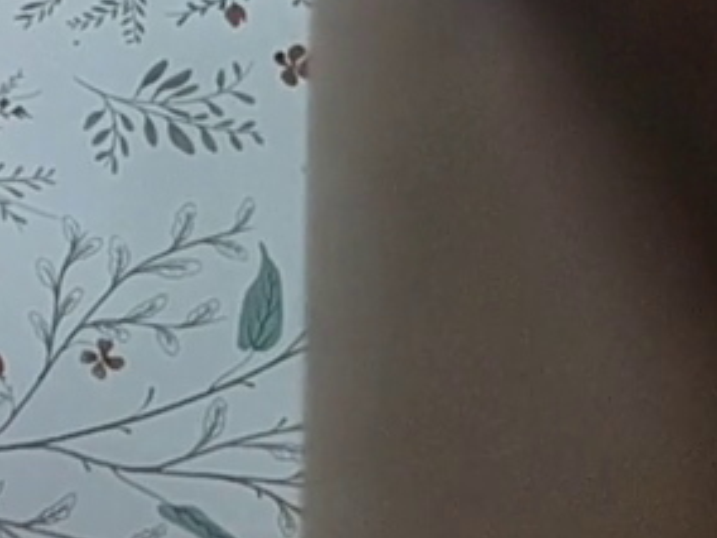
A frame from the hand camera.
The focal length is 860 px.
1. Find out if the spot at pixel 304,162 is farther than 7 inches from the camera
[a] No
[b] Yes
b
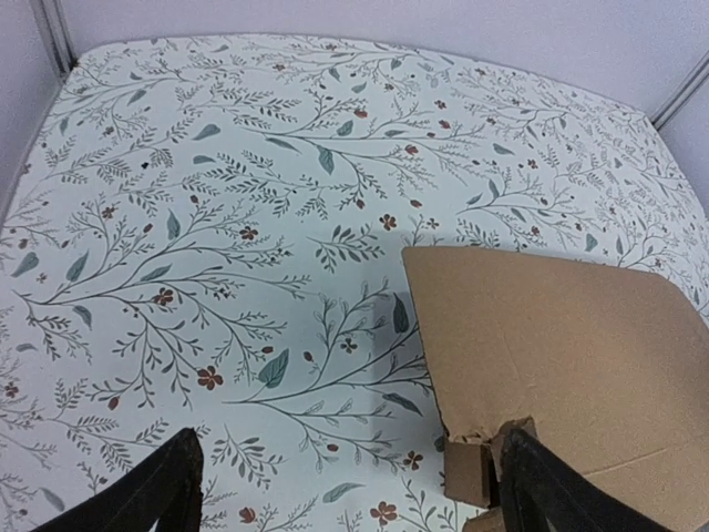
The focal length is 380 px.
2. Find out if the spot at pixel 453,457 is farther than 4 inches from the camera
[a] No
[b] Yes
b
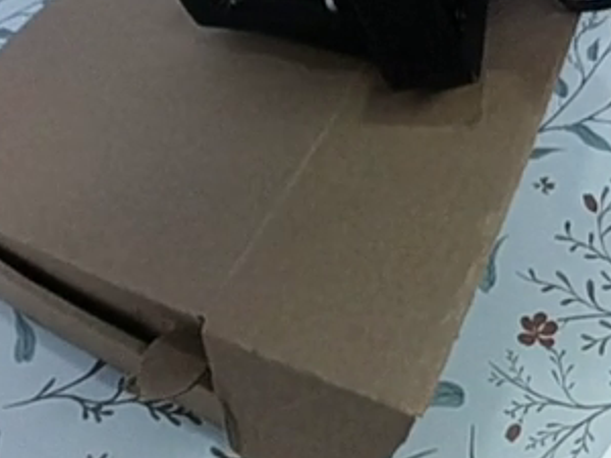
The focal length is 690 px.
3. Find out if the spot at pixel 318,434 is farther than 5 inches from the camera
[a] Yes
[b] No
a
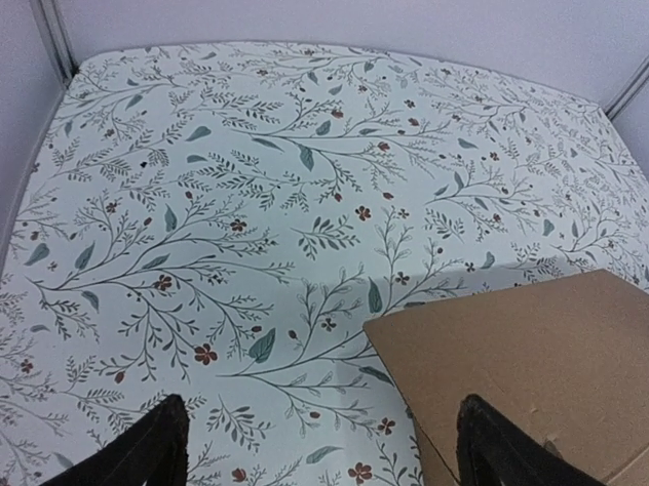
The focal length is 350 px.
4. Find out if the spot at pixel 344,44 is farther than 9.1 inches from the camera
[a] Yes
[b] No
a
